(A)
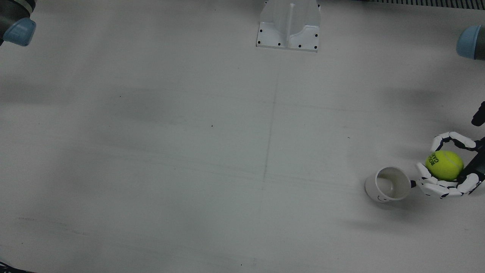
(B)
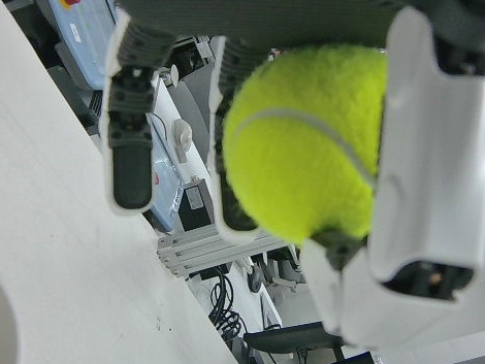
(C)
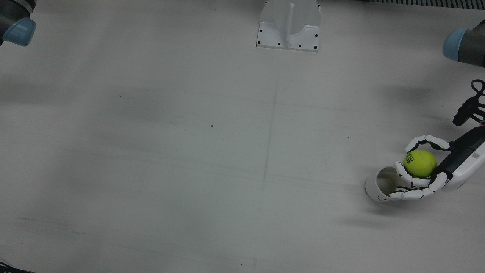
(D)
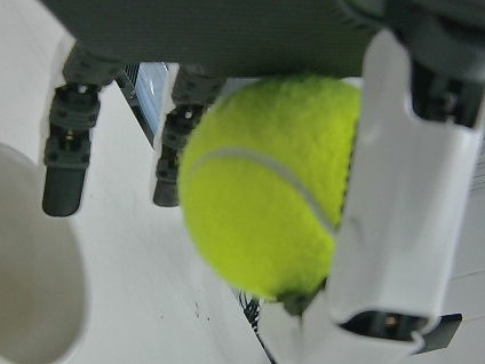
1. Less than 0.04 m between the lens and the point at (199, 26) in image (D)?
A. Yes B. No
B
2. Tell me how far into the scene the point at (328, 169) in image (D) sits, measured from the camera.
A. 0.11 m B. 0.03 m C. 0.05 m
A
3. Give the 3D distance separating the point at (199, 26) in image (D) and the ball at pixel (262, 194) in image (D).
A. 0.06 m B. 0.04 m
B
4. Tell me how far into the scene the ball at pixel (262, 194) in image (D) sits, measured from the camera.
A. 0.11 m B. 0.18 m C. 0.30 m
A
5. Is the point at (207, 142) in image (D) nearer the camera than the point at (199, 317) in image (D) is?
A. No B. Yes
B
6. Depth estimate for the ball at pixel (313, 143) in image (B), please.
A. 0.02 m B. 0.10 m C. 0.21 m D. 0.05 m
B
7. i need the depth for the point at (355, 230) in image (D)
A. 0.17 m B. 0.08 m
B
